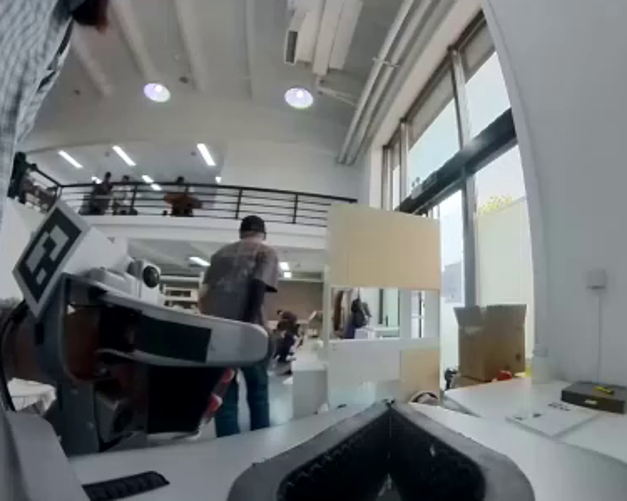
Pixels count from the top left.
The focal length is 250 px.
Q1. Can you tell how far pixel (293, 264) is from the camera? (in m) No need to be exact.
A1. 7.1m

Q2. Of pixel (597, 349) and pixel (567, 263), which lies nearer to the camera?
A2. pixel (597, 349)

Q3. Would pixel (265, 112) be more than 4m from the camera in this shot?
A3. yes

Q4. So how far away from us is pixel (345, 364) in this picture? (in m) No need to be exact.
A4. 1.7m

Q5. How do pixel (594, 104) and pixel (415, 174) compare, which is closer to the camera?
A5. pixel (594, 104)

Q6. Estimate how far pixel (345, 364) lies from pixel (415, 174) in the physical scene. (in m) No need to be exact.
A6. 3.2m

